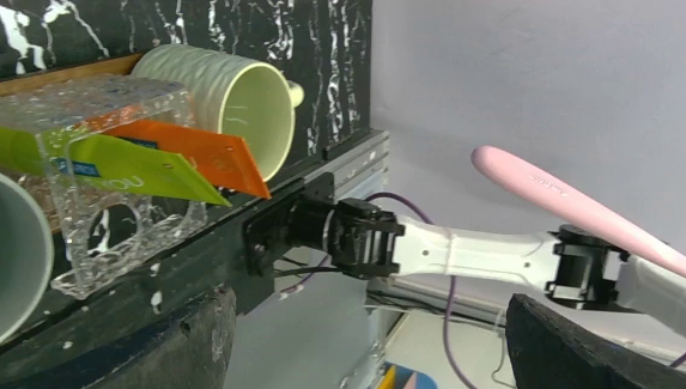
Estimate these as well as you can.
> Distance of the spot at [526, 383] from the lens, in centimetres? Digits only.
12.1
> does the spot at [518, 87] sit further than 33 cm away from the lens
Yes
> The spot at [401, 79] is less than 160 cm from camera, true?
Yes
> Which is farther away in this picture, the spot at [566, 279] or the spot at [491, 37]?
spot at [491, 37]
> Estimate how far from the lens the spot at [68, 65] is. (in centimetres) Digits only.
36.0
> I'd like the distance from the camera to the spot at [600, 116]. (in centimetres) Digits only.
71.3
